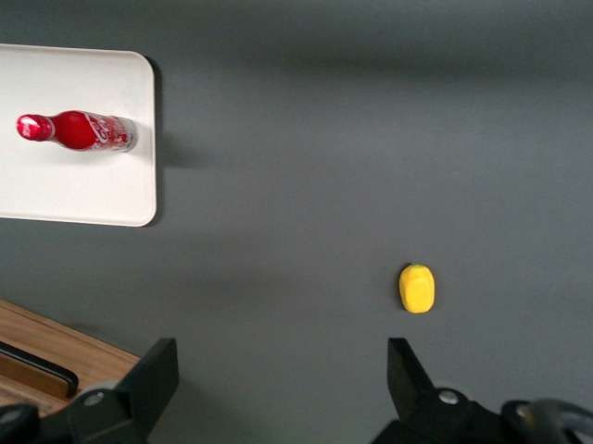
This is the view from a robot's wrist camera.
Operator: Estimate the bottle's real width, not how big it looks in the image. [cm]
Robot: 4.7 centimetres
